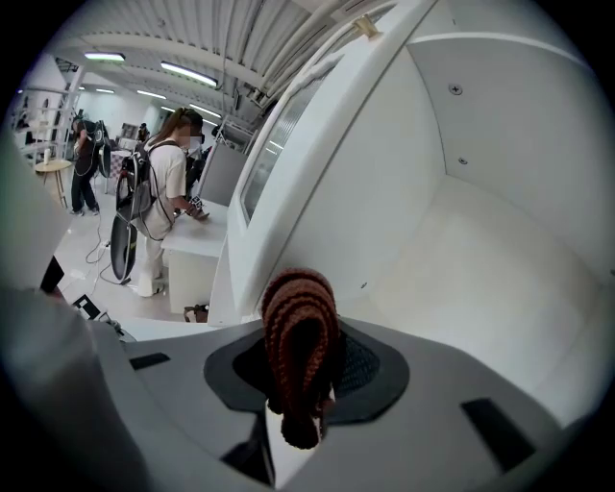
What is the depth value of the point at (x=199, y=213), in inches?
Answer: 47.7 inches or so.
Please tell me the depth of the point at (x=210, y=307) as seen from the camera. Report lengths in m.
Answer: Roughly 0.459 metres from the viewpoint.
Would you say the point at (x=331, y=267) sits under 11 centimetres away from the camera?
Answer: No
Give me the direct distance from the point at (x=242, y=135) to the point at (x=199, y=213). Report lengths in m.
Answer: It's about 2.339 metres.
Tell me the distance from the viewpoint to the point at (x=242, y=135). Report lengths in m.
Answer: That's 2.438 metres.
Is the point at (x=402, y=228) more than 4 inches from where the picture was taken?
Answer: Yes
